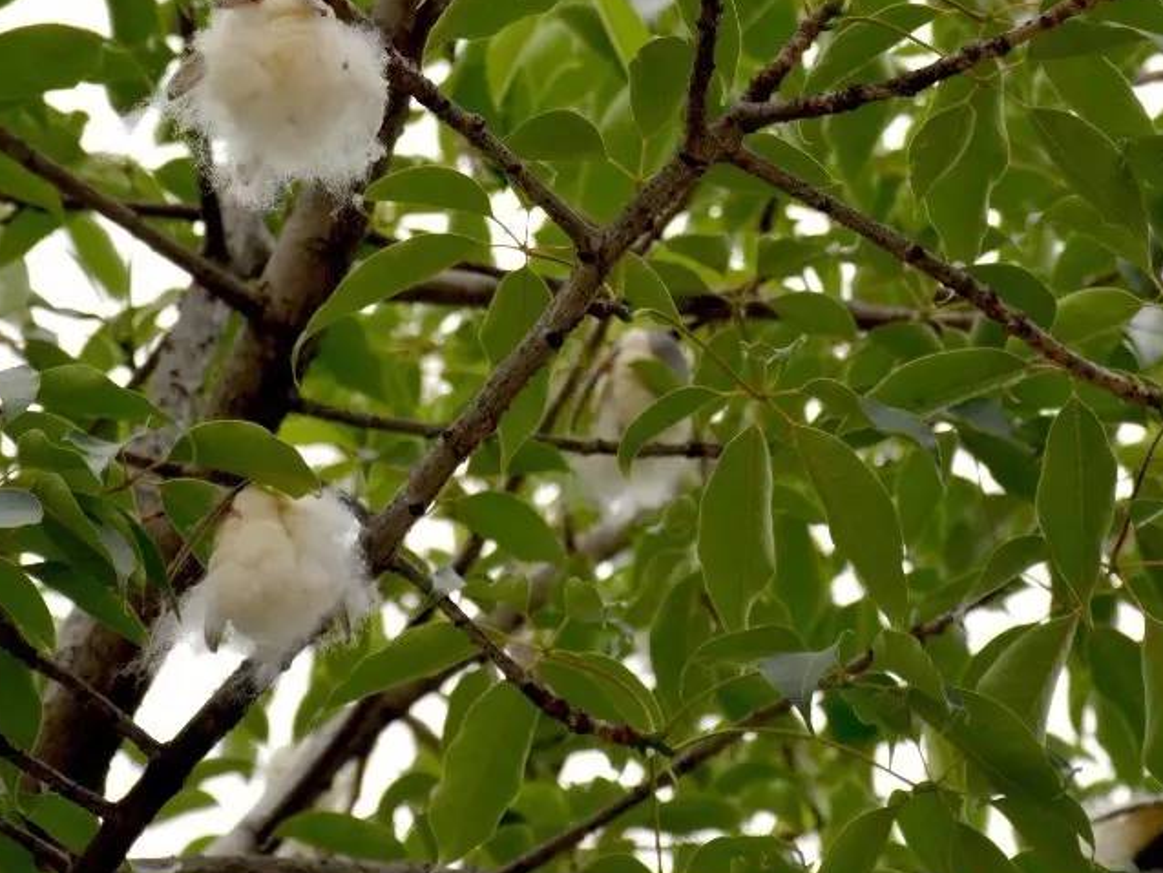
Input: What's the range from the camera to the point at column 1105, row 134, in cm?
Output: In this image, the depth of the point at column 1105, row 134 is roughly 158.9 centimetres.
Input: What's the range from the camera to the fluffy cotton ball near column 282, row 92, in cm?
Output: In this image, the depth of the fluffy cotton ball near column 282, row 92 is roughly 154.8 centimetres.
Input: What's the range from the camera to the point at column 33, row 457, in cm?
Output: In this image, the depth of the point at column 33, row 457 is roughly 143.3 centimetres.
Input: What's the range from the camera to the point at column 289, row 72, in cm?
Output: In this image, the depth of the point at column 289, row 72 is roughly 153.6 centimetres.
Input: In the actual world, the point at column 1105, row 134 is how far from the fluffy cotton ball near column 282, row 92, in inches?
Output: The fluffy cotton ball near column 282, row 92 lies at a distance from the point at column 1105, row 134 of about 15.3 inches.
